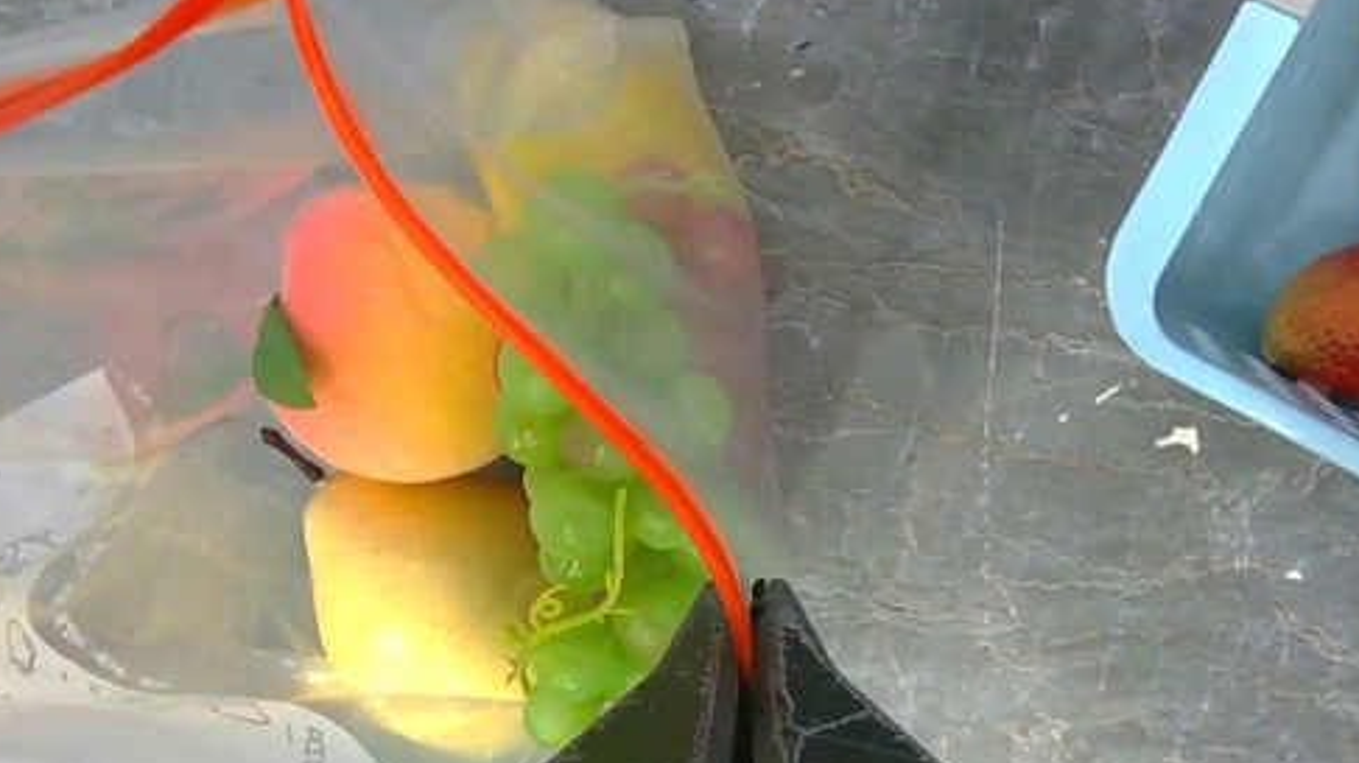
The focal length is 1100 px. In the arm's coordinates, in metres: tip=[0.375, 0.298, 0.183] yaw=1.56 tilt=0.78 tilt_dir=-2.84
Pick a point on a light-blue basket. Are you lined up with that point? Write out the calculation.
Light-blue basket: pixel (1273, 166)
Going straight down, the gripper lands at: (920, 440)
Error right in the picture ≈ 0.087 m
Error up in the picture ≈ 0.072 m
Picture right, in the arm's axes = (cos(yaw), sin(yaw)) = (cos(1.56), sin(1.56)) = (0.011, 1.000)
Picture up, in the arm's axes = (-sin(yaw), cos(yaw)) = (-1.000, 0.011)
Move = error right × picture right + error up × picture up = 0.087 × (0.011, 1.000) + 0.072 × (-1.000, 0.011) = (-0.071, 0.088) m
Goal = tip + move = (0.375, 0.298) + (-0.071, 0.088) = (0.304, 0.386) m
Length of the move = √((-0.071)² + 0.088²) = 0.113 m
Lined up (within 0.02 m)? 0.113 ≥ 0.02, so no
